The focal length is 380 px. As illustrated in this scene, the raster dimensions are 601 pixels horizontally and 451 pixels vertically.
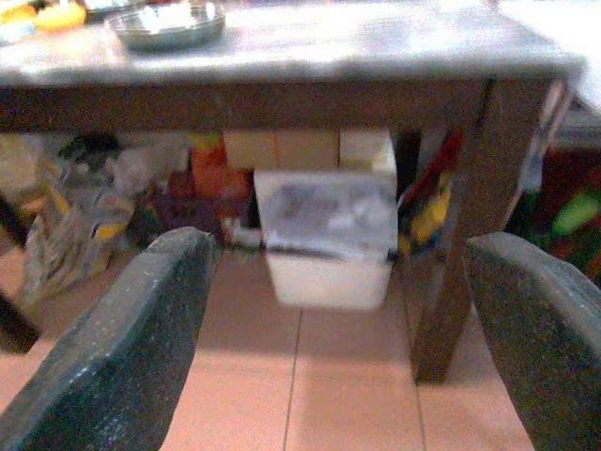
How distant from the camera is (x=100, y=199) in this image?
1104 mm

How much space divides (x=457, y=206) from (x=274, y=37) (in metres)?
0.349

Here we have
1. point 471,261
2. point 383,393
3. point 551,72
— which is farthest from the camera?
point 383,393

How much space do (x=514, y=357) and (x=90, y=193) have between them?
1.204 metres

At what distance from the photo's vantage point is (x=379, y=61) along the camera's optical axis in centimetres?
40.2

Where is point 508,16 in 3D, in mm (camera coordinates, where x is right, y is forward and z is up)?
(284, 525, 281)

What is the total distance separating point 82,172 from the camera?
3.635 feet

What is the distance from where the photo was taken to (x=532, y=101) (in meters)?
0.421

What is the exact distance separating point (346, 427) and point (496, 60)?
0.735m

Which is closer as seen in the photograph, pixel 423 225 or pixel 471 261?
pixel 471 261

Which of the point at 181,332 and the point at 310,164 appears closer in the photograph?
the point at 181,332

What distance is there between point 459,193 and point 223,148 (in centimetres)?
71.8

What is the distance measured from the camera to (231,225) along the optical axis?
3.943 feet

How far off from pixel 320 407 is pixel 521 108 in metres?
0.706

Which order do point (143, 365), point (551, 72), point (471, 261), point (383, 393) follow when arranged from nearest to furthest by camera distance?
point (143, 365), point (471, 261), point (551, 72), point (383, 393)

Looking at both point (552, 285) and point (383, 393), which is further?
point (383, 393)

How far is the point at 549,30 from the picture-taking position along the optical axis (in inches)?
18.12

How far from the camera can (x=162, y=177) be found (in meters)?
1.222

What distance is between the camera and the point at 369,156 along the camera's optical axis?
1046 mm

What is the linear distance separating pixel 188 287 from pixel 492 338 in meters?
0.070

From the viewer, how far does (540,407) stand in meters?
0.071

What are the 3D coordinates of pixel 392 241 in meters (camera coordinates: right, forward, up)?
(0.206, 0.864, -0.049)

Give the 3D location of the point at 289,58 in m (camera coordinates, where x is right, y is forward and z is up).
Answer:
(-0.014, 0.427, 0.181)
